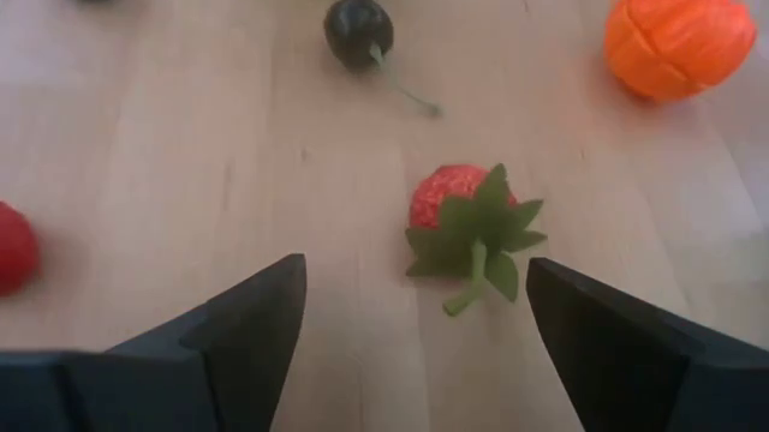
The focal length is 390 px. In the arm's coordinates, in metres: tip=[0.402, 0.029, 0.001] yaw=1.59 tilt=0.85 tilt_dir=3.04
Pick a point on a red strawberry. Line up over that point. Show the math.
Red strawberry: at (463, 207)
Spot straight below the gripper: (413, 289)
Gap right in the image ≈ 0.007 m
Gap up in the image ≈ 0.013 m
Image right, in the arm's axes = (cos(yaw), sin(yaw)) = (cos(1.59), sin(1.59)) = (-0.019, 1.000)
Image up, in the arm's axes = (-sin(yaw), cos(yaw)) = (-1.000, -0.019)
Move = gap right * image right + gap up * image up = 0.007 * (-0.019, 1.000) + 0.013 * (-1.000, -0.019) = (-0.013, 0.007) m
New position = tip + move = (0.402, 0.029) + (-0.013, 0.007) = (0.389, 0.036) m
Length of the move = sqrt((-0.013)^2 + 0.007^2) = 0.015 m
Lined up already (within 0.02 m)? 0.015 < 0.02, so yes
